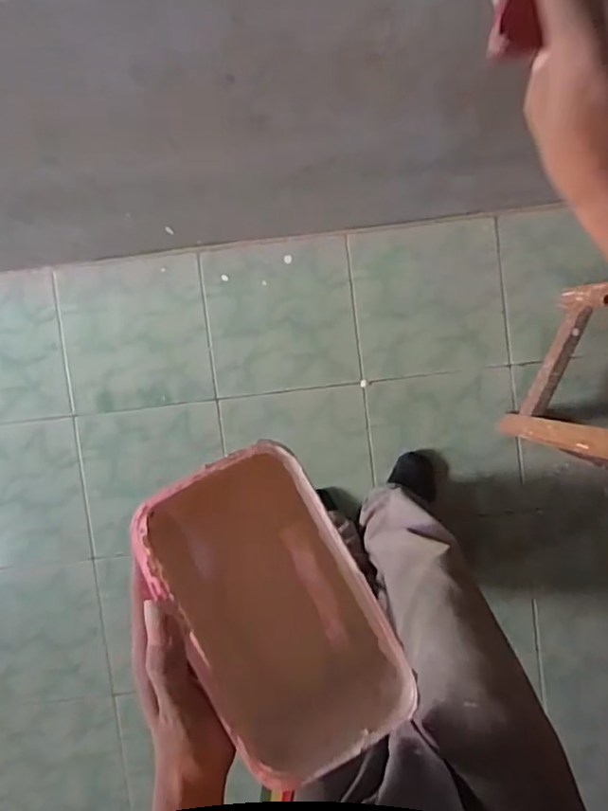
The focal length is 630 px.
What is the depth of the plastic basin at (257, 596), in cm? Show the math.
Edges: (187, 477), (349, 760)
Actual span ~ 20.9 cm
Span in the image = sqrt((349 - 187)**2 + (760 - 477)**2) = 326 px
Distance = focal length * actual span / span in the image = 630 * 20.9 / 326 = 40.4 cm
